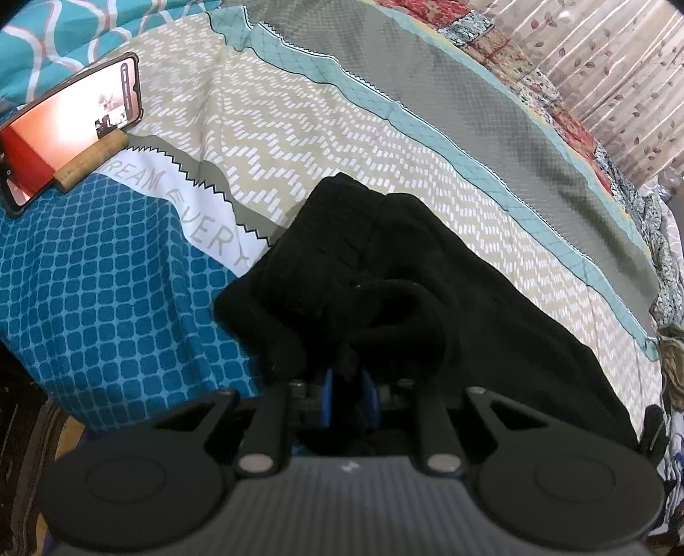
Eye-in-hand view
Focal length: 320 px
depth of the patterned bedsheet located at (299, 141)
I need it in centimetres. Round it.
Depth: 29 cm.

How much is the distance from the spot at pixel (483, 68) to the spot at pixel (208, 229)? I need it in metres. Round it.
About 0.67 m apart.

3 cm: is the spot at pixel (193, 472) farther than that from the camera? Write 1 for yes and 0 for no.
1

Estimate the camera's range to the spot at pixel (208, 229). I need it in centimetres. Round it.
The depth is 20 cm.

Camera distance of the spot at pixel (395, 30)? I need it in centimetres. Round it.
The depth is 47 cm.

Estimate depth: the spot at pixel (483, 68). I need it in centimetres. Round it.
The camera is 52 cm from the spot at pixel (483, 68).

